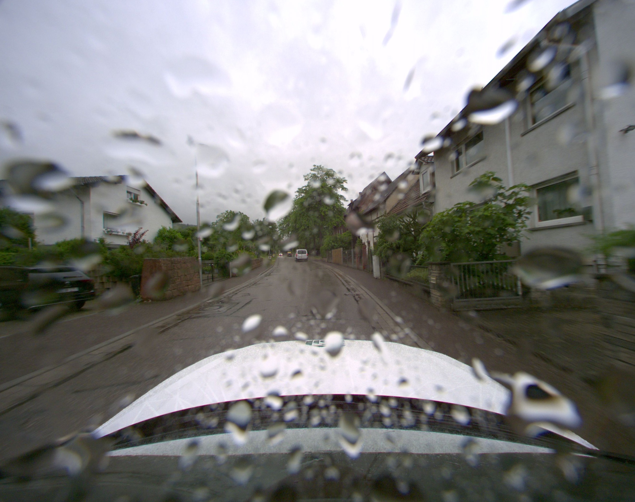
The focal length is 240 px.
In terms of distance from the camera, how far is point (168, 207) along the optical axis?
2287 cm

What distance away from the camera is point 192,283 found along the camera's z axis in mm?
9880

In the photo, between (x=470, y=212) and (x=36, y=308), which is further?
(x=36, y=308)

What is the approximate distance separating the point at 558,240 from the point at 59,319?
493 inches

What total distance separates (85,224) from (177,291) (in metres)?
12.4

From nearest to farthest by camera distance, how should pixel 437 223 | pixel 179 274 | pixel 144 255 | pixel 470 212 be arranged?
pixel 470 212 → pixel 437 223 → pixel 179 274 → pixel 144 255

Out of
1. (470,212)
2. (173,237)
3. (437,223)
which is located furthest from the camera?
(173,237)

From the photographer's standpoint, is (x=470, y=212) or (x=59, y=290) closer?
(x=470, y=212)

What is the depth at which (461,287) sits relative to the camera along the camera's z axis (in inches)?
215

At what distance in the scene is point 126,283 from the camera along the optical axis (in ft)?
32.4

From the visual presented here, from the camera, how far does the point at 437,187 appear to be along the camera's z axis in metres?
11.3

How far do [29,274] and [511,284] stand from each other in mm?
11895

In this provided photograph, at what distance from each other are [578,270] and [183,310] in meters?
9.96

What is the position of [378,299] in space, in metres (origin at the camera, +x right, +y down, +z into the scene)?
(1.61, 1.40, 6.76)

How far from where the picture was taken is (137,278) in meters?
8.35

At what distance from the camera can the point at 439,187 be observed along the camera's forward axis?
11.1m

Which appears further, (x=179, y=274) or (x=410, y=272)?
(x=179, y=274)

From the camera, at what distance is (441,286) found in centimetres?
537

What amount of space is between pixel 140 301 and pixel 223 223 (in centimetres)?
6516

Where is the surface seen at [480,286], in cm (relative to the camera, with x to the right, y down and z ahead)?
(388, 89, 582)

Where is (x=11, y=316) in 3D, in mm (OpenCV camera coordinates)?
(-8076, 1718, 6175)

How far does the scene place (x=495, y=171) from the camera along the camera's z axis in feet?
16.7

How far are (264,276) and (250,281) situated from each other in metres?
2.40
